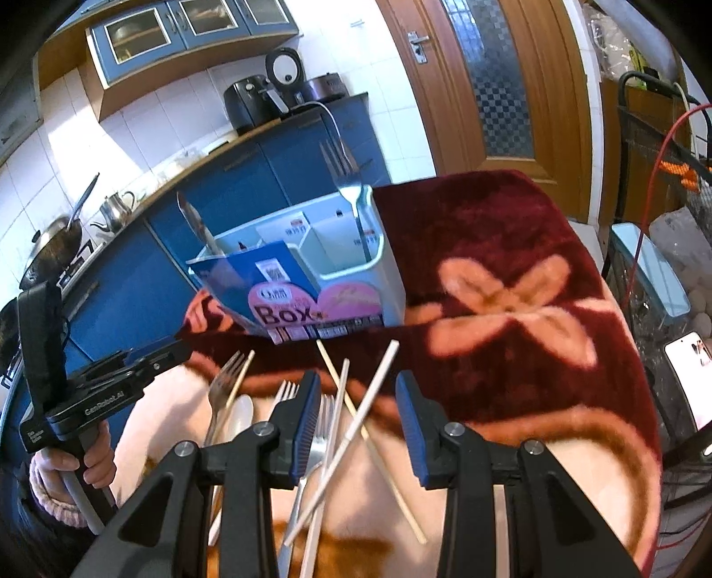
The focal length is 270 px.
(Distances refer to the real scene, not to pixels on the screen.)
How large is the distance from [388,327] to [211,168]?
77.5 centimetres

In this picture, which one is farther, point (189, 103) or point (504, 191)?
point (189, 103)

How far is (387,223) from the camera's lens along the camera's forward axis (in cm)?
37.1

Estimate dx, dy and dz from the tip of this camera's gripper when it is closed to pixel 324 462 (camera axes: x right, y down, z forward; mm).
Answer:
(-24, 72, 40)

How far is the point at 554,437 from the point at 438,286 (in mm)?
182

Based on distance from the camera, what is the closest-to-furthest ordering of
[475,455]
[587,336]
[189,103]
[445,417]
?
1. [475,455]
2. [445,417]
3. [587,336]
4. [189,103]

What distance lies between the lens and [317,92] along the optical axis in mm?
1020

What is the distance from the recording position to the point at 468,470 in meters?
0.059

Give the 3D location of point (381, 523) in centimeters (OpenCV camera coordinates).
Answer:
(1.5, 13.2, 12.9)

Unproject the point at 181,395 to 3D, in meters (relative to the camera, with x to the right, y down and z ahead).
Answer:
(-0.212, 0.105, 0.270)

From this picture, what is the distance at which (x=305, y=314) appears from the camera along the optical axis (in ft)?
0.768

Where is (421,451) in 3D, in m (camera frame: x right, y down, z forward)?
(0.019, 0.043, 0.072)

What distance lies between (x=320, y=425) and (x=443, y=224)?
271 millimetres

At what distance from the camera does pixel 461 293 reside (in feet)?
0.839

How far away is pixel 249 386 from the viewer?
0.244 m

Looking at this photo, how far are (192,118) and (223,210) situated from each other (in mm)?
760

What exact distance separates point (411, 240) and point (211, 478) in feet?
1.022

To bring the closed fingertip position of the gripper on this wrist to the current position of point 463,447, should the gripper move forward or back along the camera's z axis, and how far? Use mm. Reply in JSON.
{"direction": "back", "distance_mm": 61}

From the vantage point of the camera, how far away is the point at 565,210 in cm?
104.5

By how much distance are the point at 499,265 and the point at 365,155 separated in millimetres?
1279

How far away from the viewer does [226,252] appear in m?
0.287

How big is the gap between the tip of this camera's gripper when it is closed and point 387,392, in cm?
7.4

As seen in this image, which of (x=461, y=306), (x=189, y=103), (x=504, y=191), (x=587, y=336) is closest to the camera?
(x=587, y=336)

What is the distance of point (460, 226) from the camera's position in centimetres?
30.7

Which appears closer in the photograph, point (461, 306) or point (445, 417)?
point (445, 417)

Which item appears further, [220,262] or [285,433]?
[220,262]

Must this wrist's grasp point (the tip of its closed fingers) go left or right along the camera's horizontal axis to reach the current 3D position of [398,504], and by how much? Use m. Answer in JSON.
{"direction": "right", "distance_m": 0.024}
